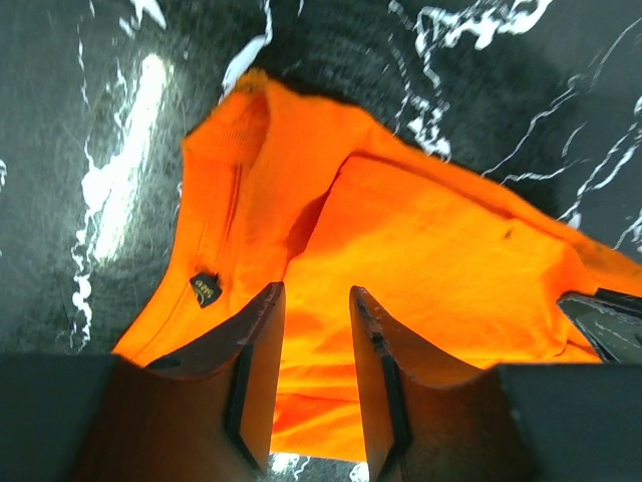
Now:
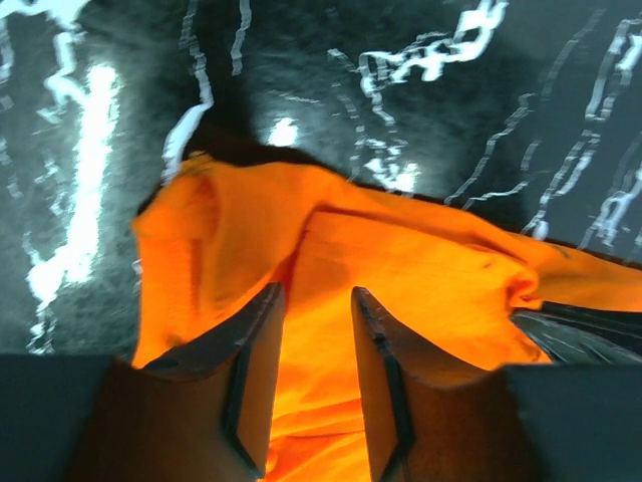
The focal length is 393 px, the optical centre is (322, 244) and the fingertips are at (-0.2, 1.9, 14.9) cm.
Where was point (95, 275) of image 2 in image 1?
[141, 191]
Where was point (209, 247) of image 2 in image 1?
[248, 174]
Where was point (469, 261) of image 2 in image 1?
[500, 232]
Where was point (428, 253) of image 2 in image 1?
[458, 216]
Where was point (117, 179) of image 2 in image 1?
[175, 98]
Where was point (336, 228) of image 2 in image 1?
[370, 173]
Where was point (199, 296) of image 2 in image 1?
[231, 227]
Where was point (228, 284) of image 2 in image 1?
[260, 217]
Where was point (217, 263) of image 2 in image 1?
[253, 193]
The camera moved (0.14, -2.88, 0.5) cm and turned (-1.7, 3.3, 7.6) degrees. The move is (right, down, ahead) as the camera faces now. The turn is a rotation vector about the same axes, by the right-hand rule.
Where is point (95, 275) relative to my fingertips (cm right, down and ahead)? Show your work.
Same point in image 1: (141, 191)
Lens distortion: small
With the camera's turn undone = (141, 191) rotated by (1.7, -3.3, -7.6) degrees = (106, 204)
Shift in y = 204 - 275 = -71 px
Pixels from centre = 204 - 244 = -40 px
Depth = (focal length * move down - pixels from centre * move ahead) / shift = (393 * (-2.88) - (-40) * 0.5) / (-71) = (-1131.84 - (-20)) / (-71) = -1111.84 / (-71) = 15.7 cm
Right of the camera = (x - centre x) * depth / focal length = (95 - 322) * 15.7 / 393 = -9.1 cm
Down from the camera = (y - centre y) * depth / focal length = (275 - 244) * 15.7 / 393 = 1.2 cm
From the fingertips = (right, down, depth) - fingertips = (-9.1, 1.2, 15.7) - (-0.2, 1.9, 14.9) = (-8.9, -0.7, 0.8) cm
Is that point where the fingertips would close? no
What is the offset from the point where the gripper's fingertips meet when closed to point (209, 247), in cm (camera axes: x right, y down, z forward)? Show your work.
Same point in image 1: (248, 174)
Lens distortion: small
With the camera's turn undone = (248, 174) rotated by (1.7, -3.3, -7.6) degrees = (214, 173)
Shift in y = 173 - 247 = -74 px
Pixels from centre = 173 - 244 = -71 px
Depth = (focal length * move down - pixels from centre * move ahead) / shift = (393 * (-2.88) - (-71) * 0.5) / (-74) = (-1131.84 - (-35.5)) / (-74) = -1096.34 / (-74) = 14.8 cm
Right of the camera = (x - centre x) * depth / focal length = (209 - 322) * 14.8 / 393 = -4.3 cm
Down from the camera = (y - centre y) * depth / focal length = (247 - 244) * 14.8 / 393 = 0.1 cm
From the fingertips = (right, down, depth) - fingertips = (-4.3, 0.1, 14.8) - (-0.2, 1.9, 14.9) = (-4.1, -1.8, -0.1) cm
Is that point where the fingertips would close? maybe
